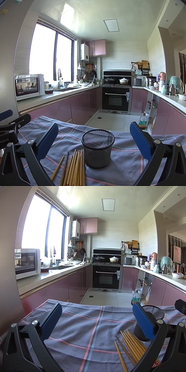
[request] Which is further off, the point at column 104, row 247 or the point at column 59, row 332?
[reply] point at column 104, row 247
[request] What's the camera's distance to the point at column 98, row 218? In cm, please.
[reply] 237.4
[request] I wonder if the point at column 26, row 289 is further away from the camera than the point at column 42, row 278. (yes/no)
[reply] No
